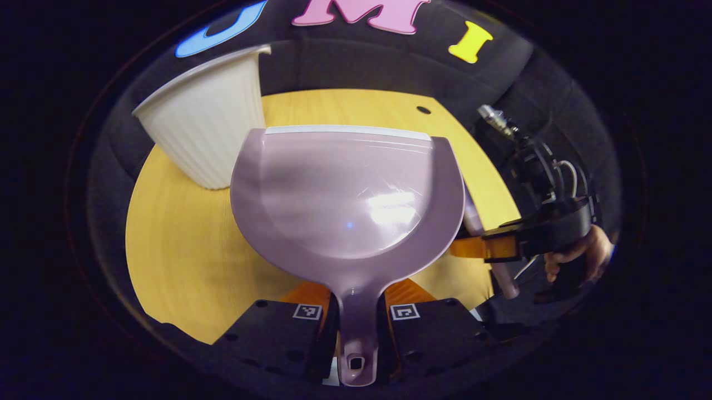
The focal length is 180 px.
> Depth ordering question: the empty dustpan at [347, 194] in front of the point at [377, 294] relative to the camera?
nope
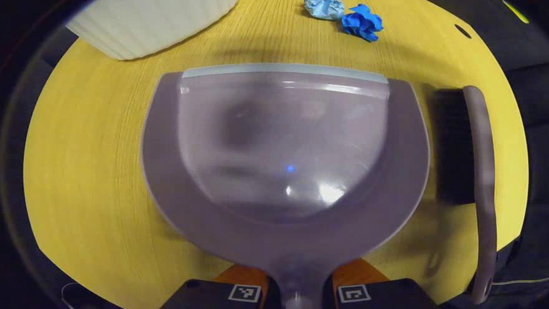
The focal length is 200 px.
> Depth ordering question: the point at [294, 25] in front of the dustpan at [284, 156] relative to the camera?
nope
